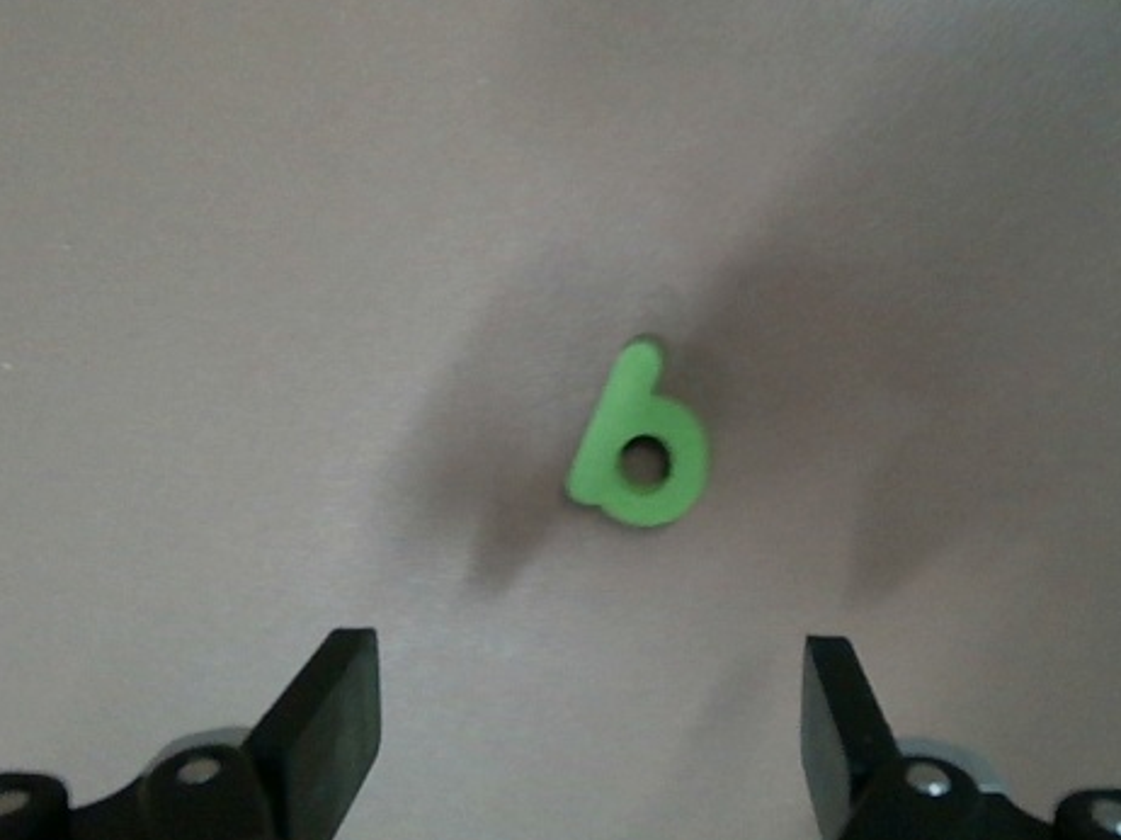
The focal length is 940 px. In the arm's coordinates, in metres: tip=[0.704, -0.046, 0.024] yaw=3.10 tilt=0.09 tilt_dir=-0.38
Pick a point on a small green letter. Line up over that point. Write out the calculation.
Small green letter: pixel (632, 416)
Spot straight below the gripper: (607, 646)
Gap right in the picture ≈ 0.007 m
Gap up in the picture ≈ 0.047 m
Picture right, in the arm's axes = (cos(yaw), sin(yaw)) = (cos(3.10), sin(3.10)) = (-0.999, 0.042)
Picture up, in the arm's axes = (-sin(yaw), cos(yaw)) = (-0.042, -0.999)
Move = gap right × picture right + gap up × picture up = 0.007 × (-0.999, 0.042) + 0.047 × (-0.042, -0.999) = (-0.009, -0.047) m
New position = tip + move = (0.704, -0.046) + (-0.009, -0.047) = (0.695, -0.093) m
Distance to move = √((-0.009)² + (-0.047)²) = 0.048 m
Lined up before moving (within 0.02 m)? 0.048 ≥ 0.02, so no
